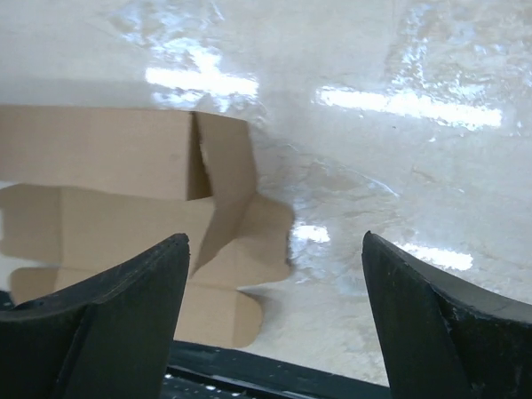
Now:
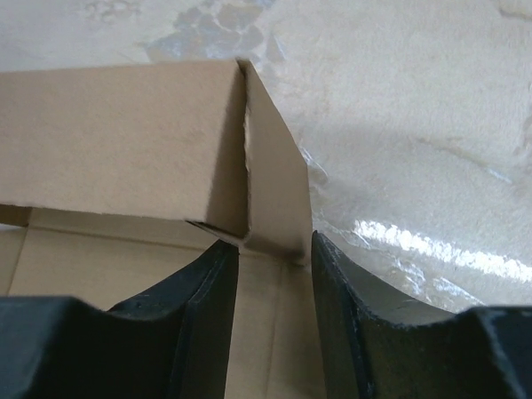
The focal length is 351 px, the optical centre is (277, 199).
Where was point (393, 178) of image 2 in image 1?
[308, 106]
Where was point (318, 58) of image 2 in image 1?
[247, 17]
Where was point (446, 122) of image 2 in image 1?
[338, 62]
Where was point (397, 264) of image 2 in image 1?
[315, 160]
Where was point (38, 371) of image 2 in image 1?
on the gripper
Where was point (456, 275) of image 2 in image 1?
[348, 162]
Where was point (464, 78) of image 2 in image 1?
[348, 27]
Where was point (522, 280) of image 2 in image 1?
[383, 159]
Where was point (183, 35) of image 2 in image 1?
[137, 3]
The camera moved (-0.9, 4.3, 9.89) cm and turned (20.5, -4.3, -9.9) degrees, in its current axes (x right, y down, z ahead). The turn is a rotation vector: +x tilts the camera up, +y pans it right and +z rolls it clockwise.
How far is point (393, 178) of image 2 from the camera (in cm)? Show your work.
In image 1: (308, 106)
Lens distortion: small
Corrected for the turn = (308, 106) rotated by (-20.5, 4.3, 9.9) degrees = (338, 242)
Parallax in y = 242 − 178 = 64 px
Pixels from centre = 242 − 199 = 43 px
Depth = (focal length × move down − pixels from centre × move ahead) / parallax = (351 × 4.3 − 43 × 9.89) / 64 = (1509.3 − 425.27) / 64 = 1084.03 / 64 = 16.9 cm
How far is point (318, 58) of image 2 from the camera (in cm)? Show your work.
In image 1: (247, 17)
Lens distortion: small
Corrected for the turn = (247, 17) rotated by (-20.5, 4.3, 9.9) degrees = (293, 156)
Parallax in y = 156 − 58 = 98 px
Pixels from centre = 156 − 199 = -43 px
Depth = (focal length × move down − pixels from centre × move ahead) / parallax = (351 × 4.3 − (-43) × 9.89) / 98 = (1509.3 − (-425.27)) / 98 = 1934.57 / 98 = 19.7 cm
